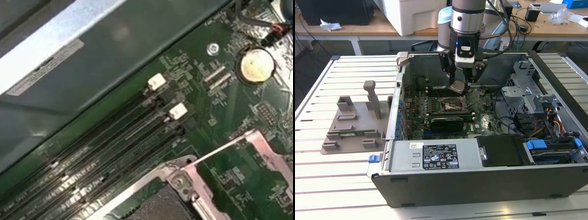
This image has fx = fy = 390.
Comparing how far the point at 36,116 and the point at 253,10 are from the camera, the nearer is the point at 36,116.
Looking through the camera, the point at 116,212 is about 0.239 m away.
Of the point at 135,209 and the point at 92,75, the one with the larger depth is the point at 135,209.
